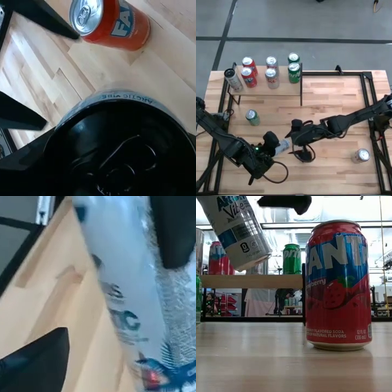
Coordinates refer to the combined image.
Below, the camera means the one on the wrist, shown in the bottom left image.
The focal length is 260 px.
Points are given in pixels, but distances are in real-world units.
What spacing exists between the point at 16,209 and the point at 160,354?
434 millimetres

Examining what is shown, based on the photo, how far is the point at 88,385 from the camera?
293mm

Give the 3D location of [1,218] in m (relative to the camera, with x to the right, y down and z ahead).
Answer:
(-0.166, -0.131, 0.481)

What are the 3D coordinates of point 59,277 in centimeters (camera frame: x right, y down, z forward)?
(-5.4, -2.4, 38.8)

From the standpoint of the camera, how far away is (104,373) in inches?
11.80

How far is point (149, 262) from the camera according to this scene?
115mm

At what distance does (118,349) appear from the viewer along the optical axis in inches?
12.38

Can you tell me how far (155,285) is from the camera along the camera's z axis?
12.0cm

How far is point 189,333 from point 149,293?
0.108ft

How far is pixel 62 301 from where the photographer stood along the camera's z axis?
0.36 meters

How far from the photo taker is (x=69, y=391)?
292 millimetres

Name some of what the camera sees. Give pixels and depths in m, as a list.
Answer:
- silver can (155, 307): 0.125 m

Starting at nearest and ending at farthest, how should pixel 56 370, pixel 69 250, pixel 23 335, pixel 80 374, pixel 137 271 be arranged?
pixel 56 370
pixel 137 271
pixel 80 374
pixel 23 335
pixel 69 250

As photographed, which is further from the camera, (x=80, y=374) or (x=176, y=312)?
(x=80, y=374)

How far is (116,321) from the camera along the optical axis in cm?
14.2

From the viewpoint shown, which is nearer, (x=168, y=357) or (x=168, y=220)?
(x=168, y=220)

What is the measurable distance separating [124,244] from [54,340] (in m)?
0.05

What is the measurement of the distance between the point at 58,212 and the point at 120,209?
1.278 ft
